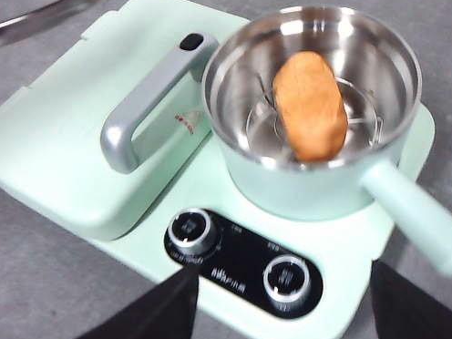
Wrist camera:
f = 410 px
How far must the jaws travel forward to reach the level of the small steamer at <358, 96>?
23.9 centimetres.
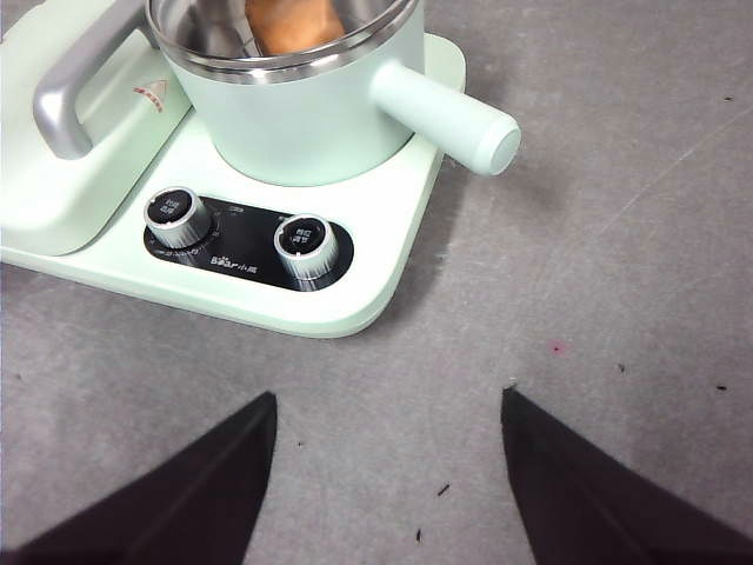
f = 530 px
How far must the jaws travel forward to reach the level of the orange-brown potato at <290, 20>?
22.5 centimetres.
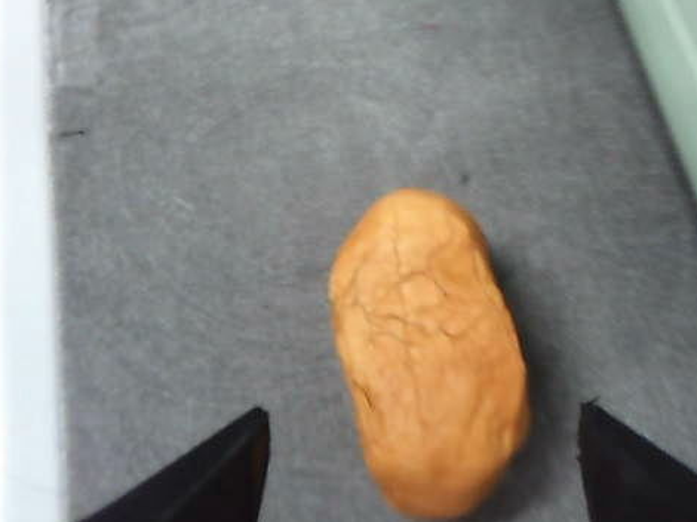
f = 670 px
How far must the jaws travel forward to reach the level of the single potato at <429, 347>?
5.0 centimetres.
